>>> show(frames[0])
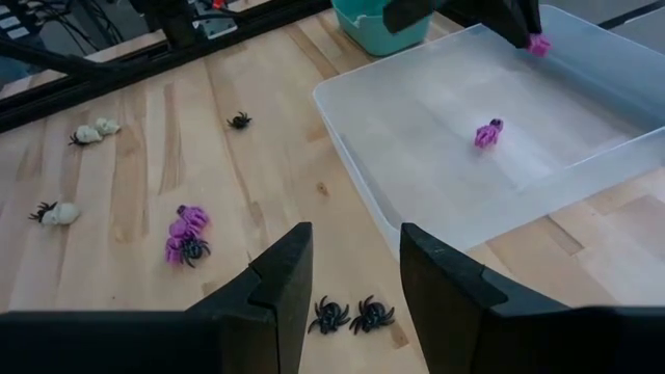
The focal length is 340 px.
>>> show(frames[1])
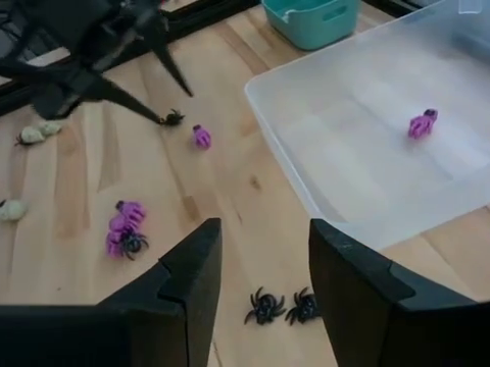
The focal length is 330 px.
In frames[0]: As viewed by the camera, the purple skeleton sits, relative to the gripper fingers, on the right.
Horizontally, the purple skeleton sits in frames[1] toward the right.
